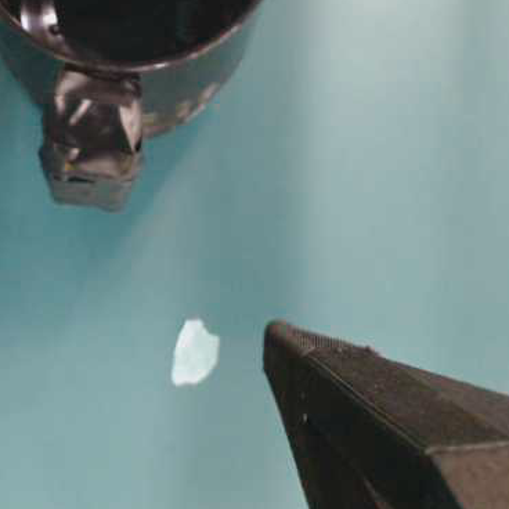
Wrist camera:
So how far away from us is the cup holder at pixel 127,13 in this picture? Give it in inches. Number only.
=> 9.9
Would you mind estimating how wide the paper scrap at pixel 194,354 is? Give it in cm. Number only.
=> 1.3
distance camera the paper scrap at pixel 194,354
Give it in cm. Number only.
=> 24.9
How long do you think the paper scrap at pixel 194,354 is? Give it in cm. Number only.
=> 1.9
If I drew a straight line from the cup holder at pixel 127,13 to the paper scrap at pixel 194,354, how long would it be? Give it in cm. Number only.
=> 9.9
